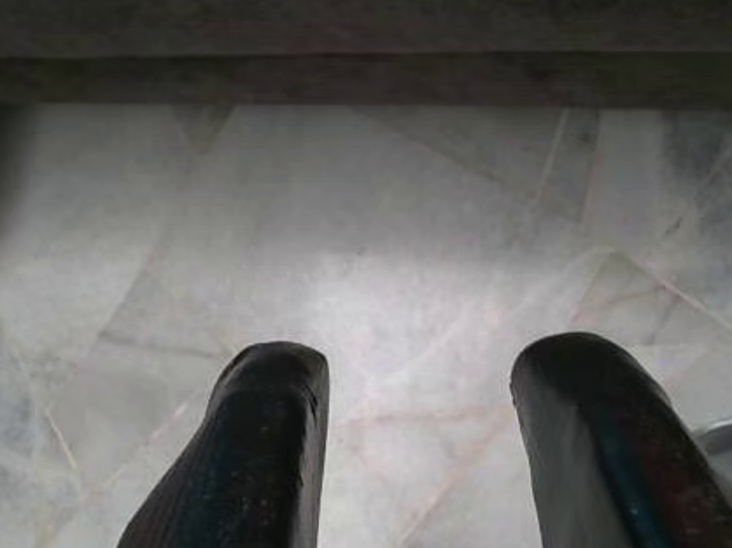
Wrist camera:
Q: Please determine whether the spot at (91,184) is closer to the camera than the spot at (485,258). Reply YES or NO.
A: NO
Q: Hey, which is nearer the camera, the spot at (578,275) or the spot at (56,20)?
A: the spot at (56,20)
Q: Estimate how far from the lens the spot at (361,216) is.
A: around 684 mm
Q: Let me know the depth of the spot at (412,242).
A: around 667 mm
Q: I'm wondering how far the spot at (505,265) is from the spot at (578,275).
A: around 65 mm
Q: Guess how far the spot at (505,265) is from the lens.
A: around 642 mm
